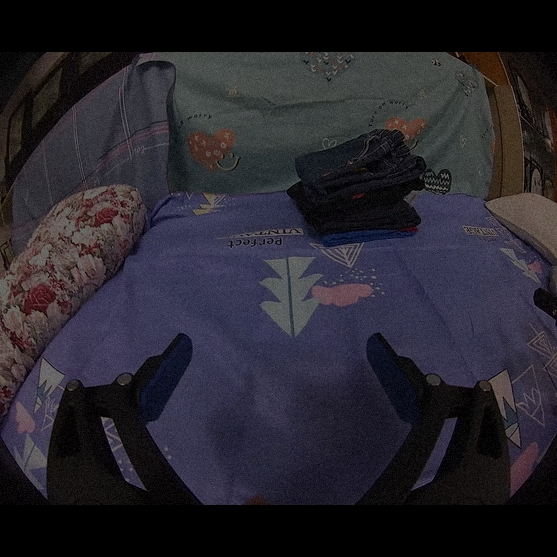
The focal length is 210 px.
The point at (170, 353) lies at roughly 81 mm from the camera.
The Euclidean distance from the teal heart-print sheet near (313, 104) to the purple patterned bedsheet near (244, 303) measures 551 mm.
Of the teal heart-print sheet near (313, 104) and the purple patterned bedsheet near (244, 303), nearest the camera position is the purple patterned bedsheet.
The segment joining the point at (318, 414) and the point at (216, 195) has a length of 604 mm.
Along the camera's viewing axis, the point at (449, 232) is 387 mm out.
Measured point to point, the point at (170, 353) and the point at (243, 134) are 598 mm apart.
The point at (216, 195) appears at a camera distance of 591 mm.
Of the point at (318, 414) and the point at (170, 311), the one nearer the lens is the point at (318, 414).
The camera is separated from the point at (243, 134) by 500 mm.
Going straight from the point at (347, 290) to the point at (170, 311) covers 260 mm.
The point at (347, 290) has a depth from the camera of 292 mm.
